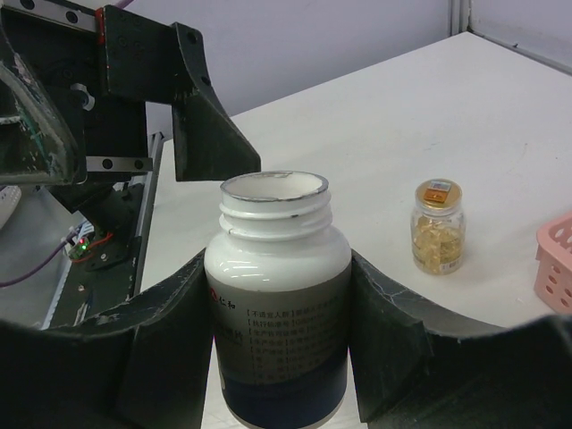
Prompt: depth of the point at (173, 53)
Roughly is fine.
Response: 0.22 m

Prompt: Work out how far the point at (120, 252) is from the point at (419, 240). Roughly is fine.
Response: 0.42 m

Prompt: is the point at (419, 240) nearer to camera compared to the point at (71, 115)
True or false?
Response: false

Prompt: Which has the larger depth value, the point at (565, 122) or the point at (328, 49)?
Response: the point at (328, 49)

